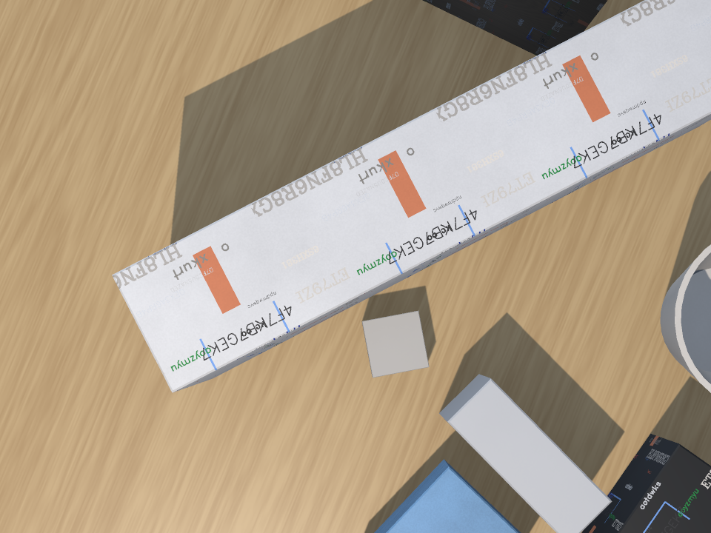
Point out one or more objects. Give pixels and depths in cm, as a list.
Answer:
- block [395,344]: 77.8 cm

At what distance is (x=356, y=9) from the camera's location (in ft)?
2.67

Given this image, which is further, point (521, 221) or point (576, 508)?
point (521, 221)

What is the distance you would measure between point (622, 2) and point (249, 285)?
0.31 m

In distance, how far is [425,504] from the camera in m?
0.76

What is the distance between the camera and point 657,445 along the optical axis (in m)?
0.77

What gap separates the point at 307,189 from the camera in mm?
628

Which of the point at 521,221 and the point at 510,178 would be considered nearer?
the point at 510,178

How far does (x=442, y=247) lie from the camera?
627 mm

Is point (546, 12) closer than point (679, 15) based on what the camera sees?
No

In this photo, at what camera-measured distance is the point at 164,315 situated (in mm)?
625

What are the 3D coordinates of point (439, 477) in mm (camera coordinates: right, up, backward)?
(42, -107, -762)

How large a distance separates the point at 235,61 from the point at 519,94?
23.1cm

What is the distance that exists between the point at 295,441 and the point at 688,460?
207 mm

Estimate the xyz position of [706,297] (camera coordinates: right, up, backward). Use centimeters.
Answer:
(18.7, -1.6, -80.5)

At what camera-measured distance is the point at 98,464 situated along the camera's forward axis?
805 mm

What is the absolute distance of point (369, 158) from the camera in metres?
0.63

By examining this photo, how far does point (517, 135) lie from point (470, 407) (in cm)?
16.2
